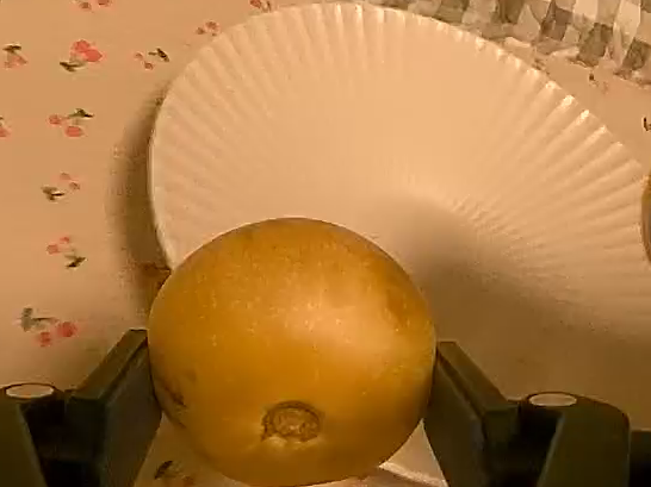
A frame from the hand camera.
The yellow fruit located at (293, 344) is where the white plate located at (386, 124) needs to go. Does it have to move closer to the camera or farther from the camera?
closer
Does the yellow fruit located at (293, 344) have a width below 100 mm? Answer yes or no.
yes
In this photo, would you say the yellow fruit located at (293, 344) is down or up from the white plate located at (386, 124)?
down
